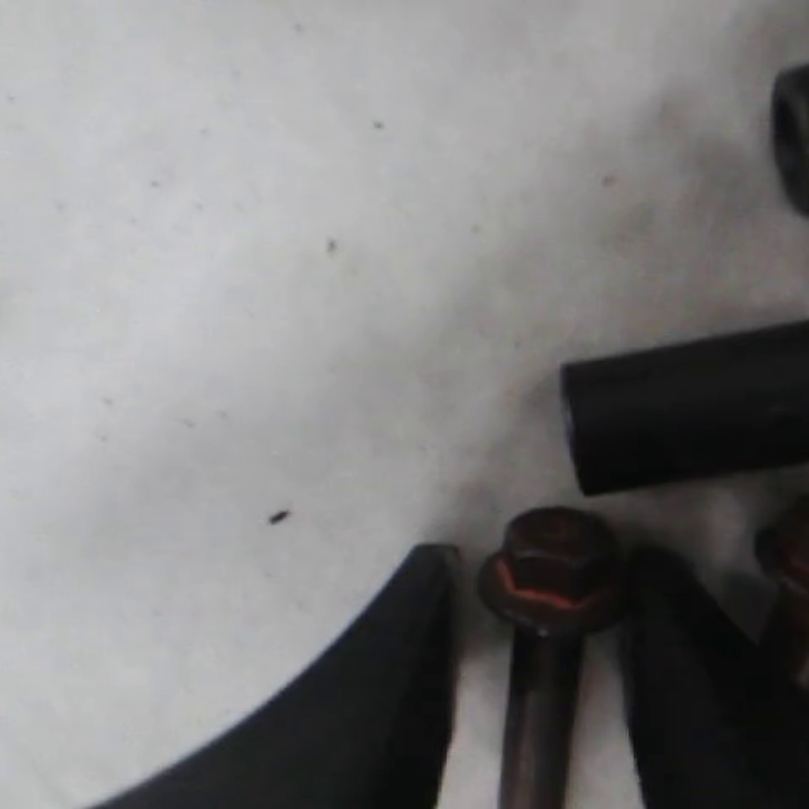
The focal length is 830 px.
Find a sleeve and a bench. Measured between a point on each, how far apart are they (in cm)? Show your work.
Sleeve: at (708, 407), depth ≈ 9.5 cm
Bench: at (243, 253), depth ≈ 11.1 cm
Offset across the image ≈ 6.2 cm
Depth offset = 11.1 − 9.5 = 1.6 cm
Total distance = √(offset across the image² + depth offset²) = √(6.2² + 1.6²) = 6.4 cm
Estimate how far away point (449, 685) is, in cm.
10.1
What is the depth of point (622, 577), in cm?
11.2
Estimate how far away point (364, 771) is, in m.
0.064
